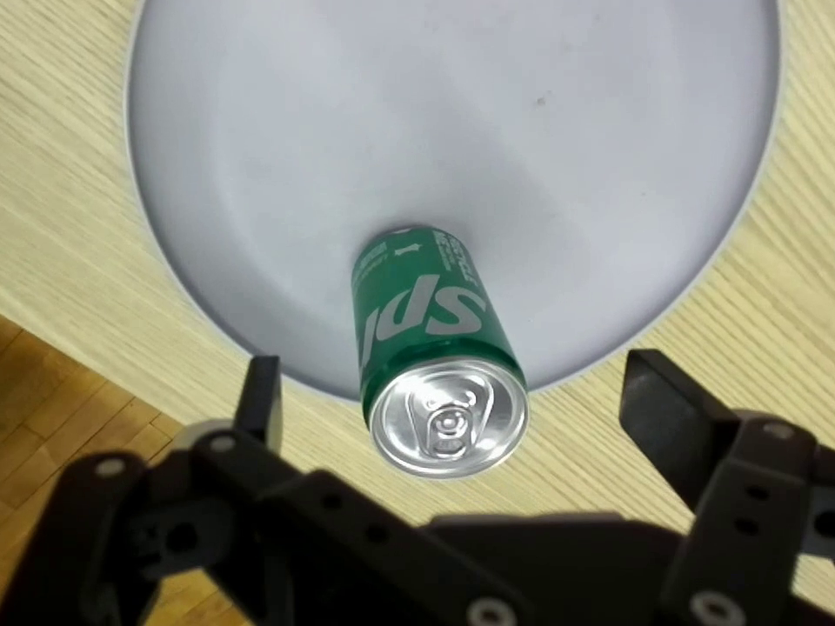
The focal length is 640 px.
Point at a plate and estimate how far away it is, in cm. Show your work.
Location: (291, 96)
Endpoints: (140, 199), (746, 199)
Size in the image = 746 - 140 = 606 px
Physical size ≈ 26.2 cm
Depth = focal length · physical size / size in the image = 640 · 26.2 / 606 = 27.7 cm
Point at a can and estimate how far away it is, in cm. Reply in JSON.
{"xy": [427, 303], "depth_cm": 22.4}
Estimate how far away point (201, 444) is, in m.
0.115
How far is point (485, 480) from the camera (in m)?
0.366
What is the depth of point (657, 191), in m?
0.280
